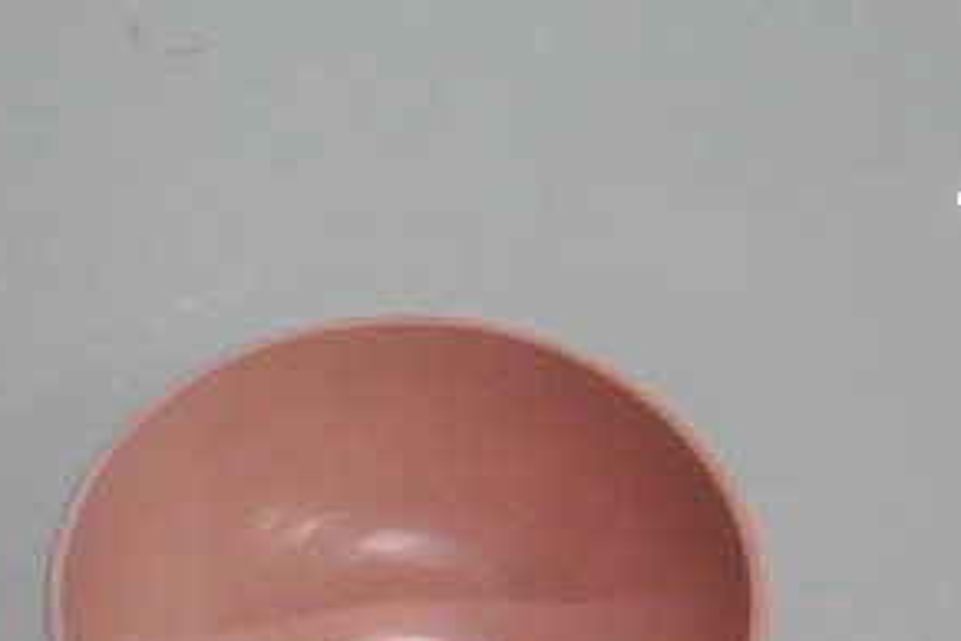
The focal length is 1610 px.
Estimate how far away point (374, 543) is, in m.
0.390
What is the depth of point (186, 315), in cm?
45.5
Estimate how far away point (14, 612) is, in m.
0.385
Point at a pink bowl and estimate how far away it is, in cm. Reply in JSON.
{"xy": [371, 503], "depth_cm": 39.3}
